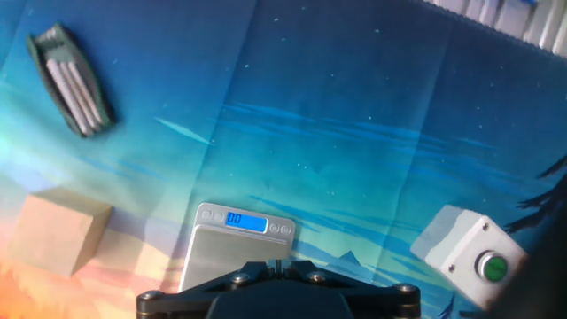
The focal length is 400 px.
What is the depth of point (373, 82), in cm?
44.1
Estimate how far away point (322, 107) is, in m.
0.43
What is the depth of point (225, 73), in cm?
42.0
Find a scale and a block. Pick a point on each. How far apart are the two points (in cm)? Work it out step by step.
Scale: pixel (239, 236), depth ≈ 41.8 cm
Block: pixel (62, 222), depth ≈ 35.0 cm
Offset in the image plane ≈ 14.8 cm
Depth offset = 41.8 - 35.0 = 6.8 cm
Distance = sqrt(offset in the image plane^2 + depth offset^2) = sqrt(14.8^2 + 6.8^2) = 16.3 cm
